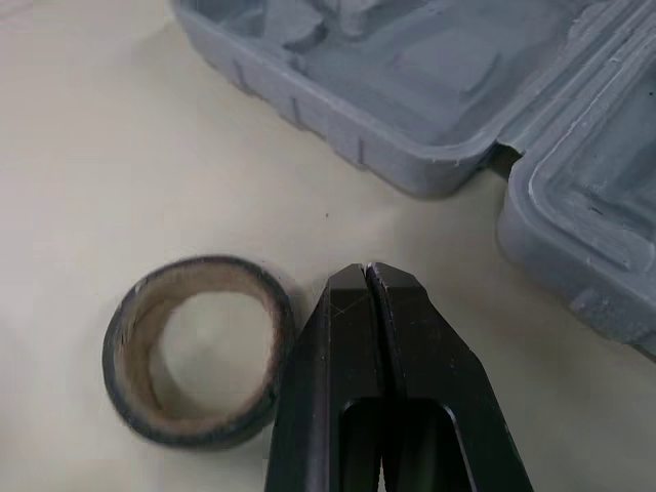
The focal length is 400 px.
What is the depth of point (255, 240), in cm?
10.8
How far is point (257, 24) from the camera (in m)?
0.15
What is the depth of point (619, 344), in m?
0.09
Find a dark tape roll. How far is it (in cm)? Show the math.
Pixel: (141, 313)
Opposite edges: (170, 445), (221, 256)
Span in pixels = √((221 − 170)² + (445 − 256)²) = 196 px
Real span ≈ 4.2 cm
Depth = focal length × real span / span in pixels = 400 × 4.2 / 196 = 8.6 cm
